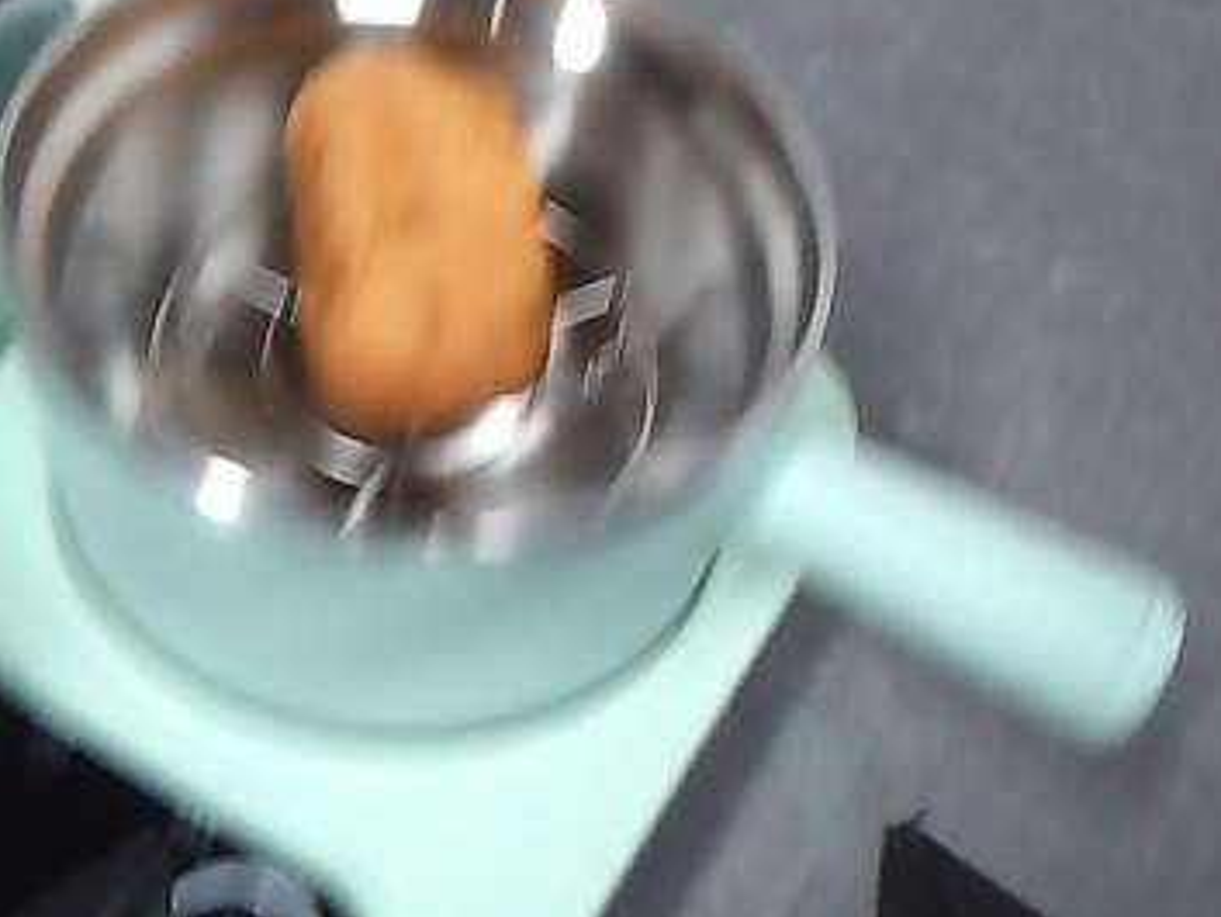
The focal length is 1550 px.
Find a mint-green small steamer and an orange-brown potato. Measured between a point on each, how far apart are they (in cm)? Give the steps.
Mint-green small steamer: at (427, 603), depth ≈ 27.0 cm
Orange-brown potato: at (413, 243), depth ≈ 28.8 cm
Difference in the image plane ≈ 6.6 cm
Depth difference = 28.8 − 27.0 = 1.8 cm
Total distance = √(difference in the image plane² + depth difference²) = √(6.6² + 1.8²) = 6.8 cm
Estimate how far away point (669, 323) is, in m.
0.326
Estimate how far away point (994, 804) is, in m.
0.395
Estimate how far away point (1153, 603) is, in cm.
28.3
